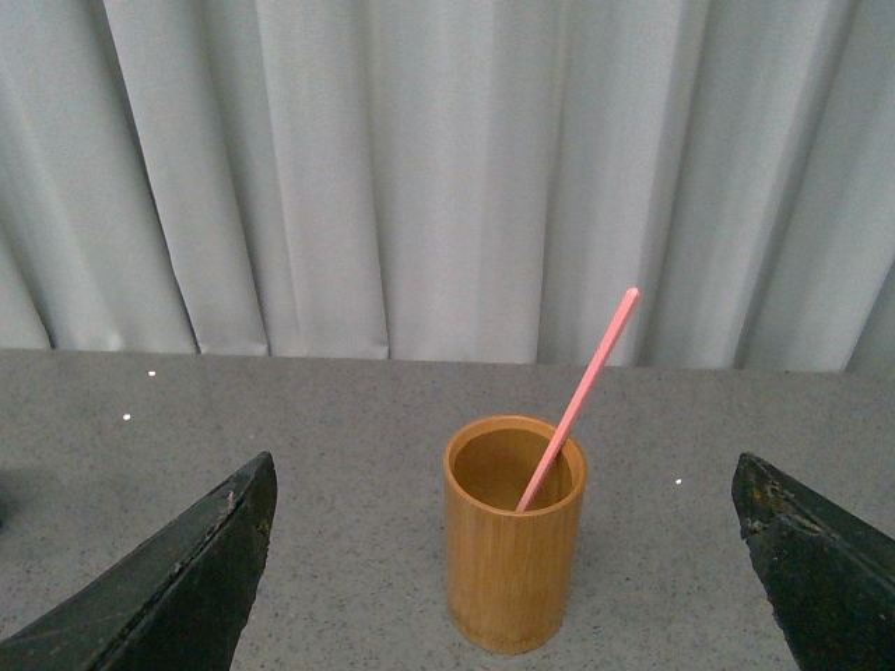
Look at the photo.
Need to align with the cup: what's my horizontal and vertical correction? Measure in inches. Return JSON. Count right and up as positive.
Answer:
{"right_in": 1.0, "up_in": -7.2}
tcp to the cup along the approach axis, how far
Measure in inches. Return JSON.
Answer:
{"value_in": 5.0}
